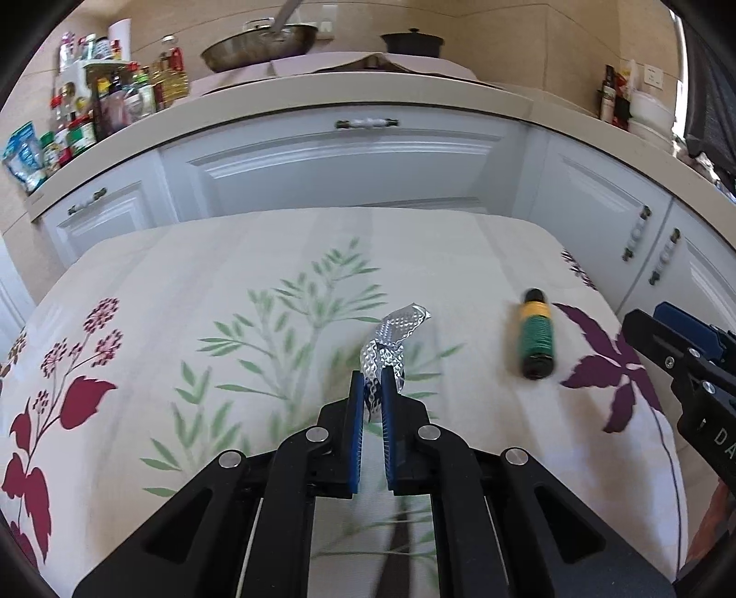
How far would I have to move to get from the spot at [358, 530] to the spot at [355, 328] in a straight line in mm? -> 122 mm
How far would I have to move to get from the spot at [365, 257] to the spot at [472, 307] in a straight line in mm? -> 100 mm
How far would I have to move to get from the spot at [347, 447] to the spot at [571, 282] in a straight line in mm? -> 255 mm
